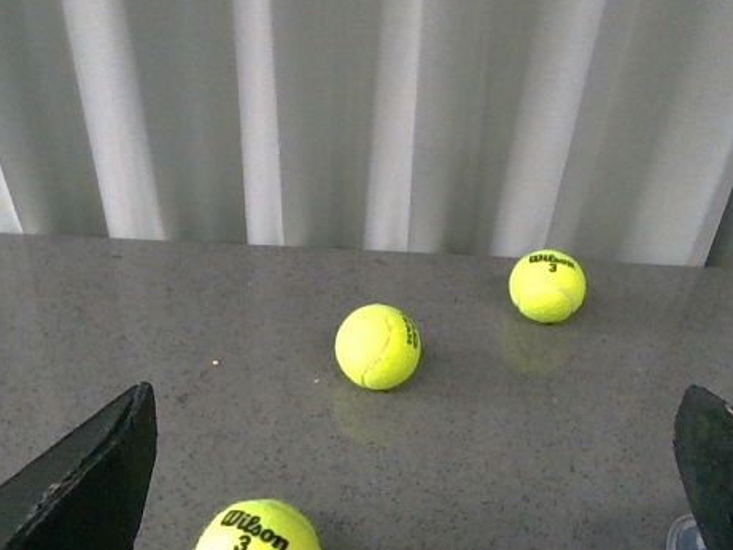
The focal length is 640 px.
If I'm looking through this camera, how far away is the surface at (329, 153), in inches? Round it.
Close to 26 inches.

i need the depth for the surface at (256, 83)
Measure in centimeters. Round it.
Looks like 61 centimeters.

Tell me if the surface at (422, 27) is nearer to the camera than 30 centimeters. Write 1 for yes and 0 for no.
0

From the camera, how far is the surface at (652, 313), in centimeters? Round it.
The depth is 64 centimeters.

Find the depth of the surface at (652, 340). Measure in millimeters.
It's about 600 millimeters away.

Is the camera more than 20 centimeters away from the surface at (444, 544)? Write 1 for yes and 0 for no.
1

